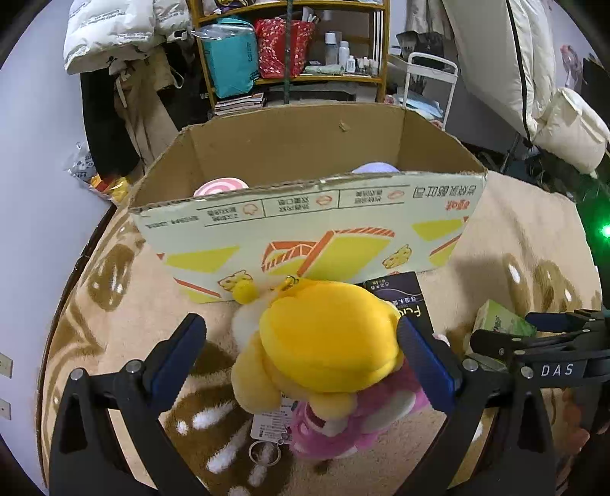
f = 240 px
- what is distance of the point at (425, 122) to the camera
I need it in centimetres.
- 18.6 centimetres.
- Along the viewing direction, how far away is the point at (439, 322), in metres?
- 0.178 metres.
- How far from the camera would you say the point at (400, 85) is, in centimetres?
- 73.7 centimetres.
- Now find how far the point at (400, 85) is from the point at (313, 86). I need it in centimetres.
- 36.6 centimetres.
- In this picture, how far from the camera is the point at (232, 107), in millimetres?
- 769 millimetres.
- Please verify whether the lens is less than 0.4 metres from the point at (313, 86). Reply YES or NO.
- NO.
